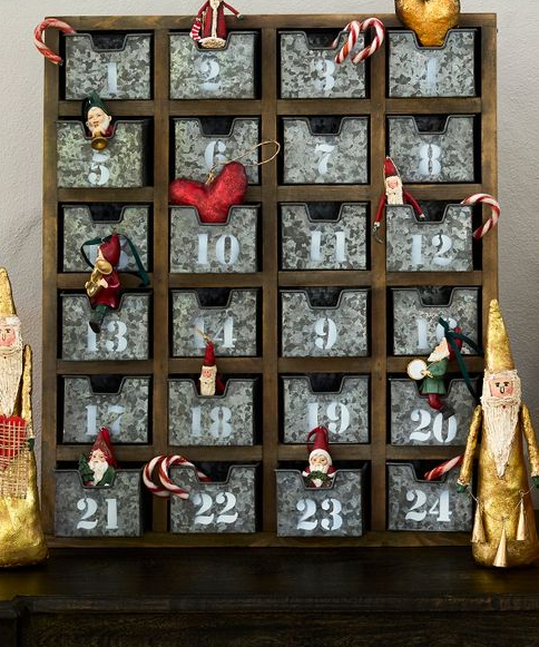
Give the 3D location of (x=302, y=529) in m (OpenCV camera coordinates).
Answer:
(0.04, 0.26, 1.31)

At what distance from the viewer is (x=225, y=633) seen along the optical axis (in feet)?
3.51

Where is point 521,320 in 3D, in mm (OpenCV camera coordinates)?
(384, -5, 1560)

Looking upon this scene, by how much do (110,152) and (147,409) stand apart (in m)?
0.34

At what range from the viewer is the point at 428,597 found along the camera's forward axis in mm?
1070

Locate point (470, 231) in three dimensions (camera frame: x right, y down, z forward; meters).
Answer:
(0.26, -0.12, 1.31)

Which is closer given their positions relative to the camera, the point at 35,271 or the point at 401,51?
the point at 401,51

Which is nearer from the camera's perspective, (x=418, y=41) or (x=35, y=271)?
(x=418, y=41)

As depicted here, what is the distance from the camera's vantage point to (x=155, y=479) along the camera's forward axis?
1305 mm

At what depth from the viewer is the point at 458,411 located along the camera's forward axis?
1.31 metres

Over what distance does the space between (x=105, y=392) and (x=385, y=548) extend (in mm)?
414

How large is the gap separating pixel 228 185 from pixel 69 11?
18.9 inches

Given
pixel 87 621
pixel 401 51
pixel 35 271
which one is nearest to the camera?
pixel 87 621

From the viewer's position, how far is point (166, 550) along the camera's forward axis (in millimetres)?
1313

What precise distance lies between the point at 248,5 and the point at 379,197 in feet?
1.48

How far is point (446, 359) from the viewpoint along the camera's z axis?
4.24 feet

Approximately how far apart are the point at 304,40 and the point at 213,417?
1.64 ft

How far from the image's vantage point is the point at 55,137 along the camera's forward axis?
51.8 inches

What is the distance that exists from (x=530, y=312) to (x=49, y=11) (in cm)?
87

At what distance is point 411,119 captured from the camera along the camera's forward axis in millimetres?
1305

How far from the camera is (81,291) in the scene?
4.32ft

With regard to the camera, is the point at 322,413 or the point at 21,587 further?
the point at 322,413

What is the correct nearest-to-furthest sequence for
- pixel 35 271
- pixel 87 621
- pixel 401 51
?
pixel 87 621, pixel 401 51, pixel 35 271
